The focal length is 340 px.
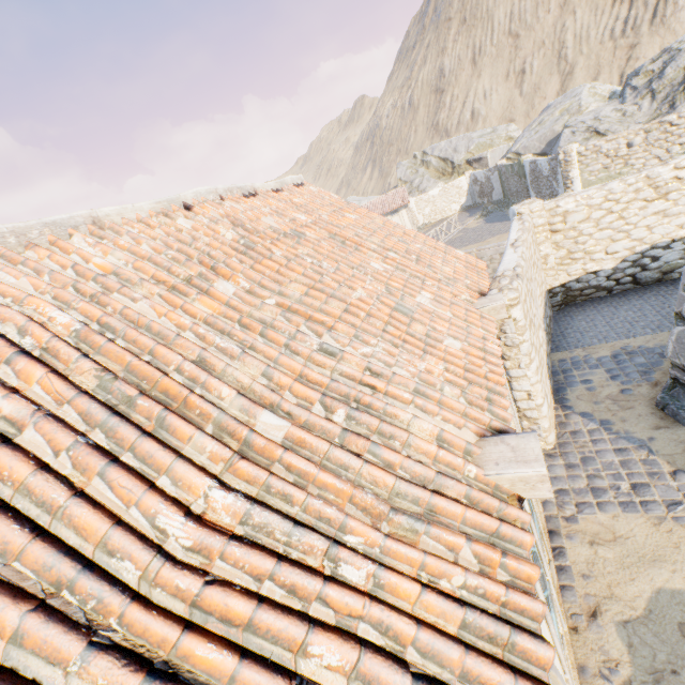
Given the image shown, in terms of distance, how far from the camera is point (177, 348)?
238cm

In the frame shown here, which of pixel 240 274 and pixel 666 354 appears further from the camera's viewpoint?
pixel 666 354

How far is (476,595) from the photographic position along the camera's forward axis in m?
1.71

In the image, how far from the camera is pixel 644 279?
9.30m

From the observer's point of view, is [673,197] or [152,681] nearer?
[152,681]

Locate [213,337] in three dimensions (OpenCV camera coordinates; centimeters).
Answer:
(-95, -4, 252)

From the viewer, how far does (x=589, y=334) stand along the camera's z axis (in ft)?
27.9

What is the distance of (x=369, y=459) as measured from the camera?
85.7 inches

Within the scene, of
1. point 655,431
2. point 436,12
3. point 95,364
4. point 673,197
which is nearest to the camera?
point 95,364

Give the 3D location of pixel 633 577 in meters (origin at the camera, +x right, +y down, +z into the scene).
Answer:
(3.45, 2.79, 4.07)

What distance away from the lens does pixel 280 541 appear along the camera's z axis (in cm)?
160

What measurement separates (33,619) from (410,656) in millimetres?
1390

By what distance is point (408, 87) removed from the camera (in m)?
72.6

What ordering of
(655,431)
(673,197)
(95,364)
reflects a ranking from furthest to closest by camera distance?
1. (673,197)
2. (655,431)
3. (95,364)

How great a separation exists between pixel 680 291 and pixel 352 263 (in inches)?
216

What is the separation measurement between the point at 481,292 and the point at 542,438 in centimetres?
286

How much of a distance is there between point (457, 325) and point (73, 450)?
12.6 feet

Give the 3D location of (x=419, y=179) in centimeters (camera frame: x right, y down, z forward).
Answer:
(875, -1866, 3916)

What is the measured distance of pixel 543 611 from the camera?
1.72m

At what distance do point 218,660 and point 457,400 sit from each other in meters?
2.35

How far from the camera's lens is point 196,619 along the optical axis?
131cm

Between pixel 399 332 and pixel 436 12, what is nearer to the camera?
pixel 399 332

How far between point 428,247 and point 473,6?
266ft
